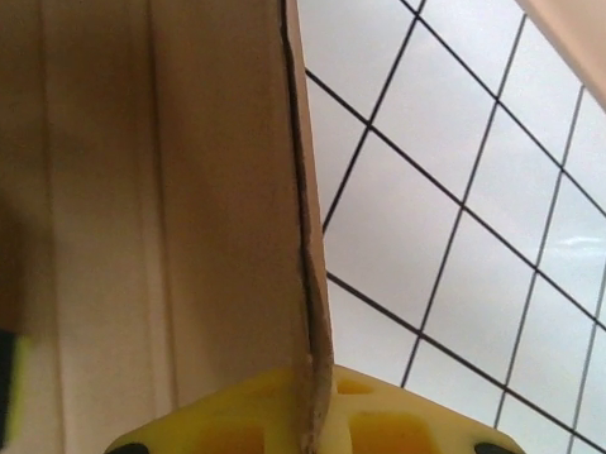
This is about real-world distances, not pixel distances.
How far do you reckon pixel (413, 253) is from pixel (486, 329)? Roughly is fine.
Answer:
around 9 cm
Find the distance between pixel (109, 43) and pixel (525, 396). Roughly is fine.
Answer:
around 38 cm
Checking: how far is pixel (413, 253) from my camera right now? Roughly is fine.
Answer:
around 34 cm
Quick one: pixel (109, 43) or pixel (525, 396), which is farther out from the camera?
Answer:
pixel (525, 396)
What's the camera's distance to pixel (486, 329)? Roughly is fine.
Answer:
around 37 cm
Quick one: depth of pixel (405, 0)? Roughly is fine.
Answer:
around 35 cm
